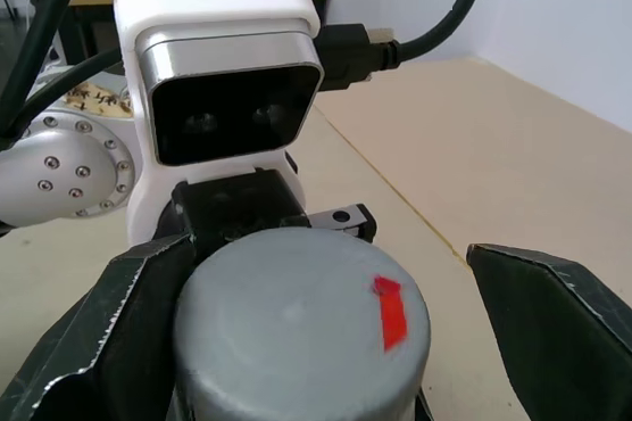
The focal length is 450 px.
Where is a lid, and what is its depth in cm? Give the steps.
Position in the image: (300, 330)
Edge pixels: (175, 316), (424, 365)
Size in pixels = √((424 − 175)² + (365 − 316)²) = 254 px
Physical size ≈ 4.4 cm
Depth = focal length × physical size ÷ size in pixels = 450 × 4.4 ÷ 254 = 7.8 cm
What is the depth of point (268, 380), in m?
0.07
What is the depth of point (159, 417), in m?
0.07
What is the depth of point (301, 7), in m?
0.11
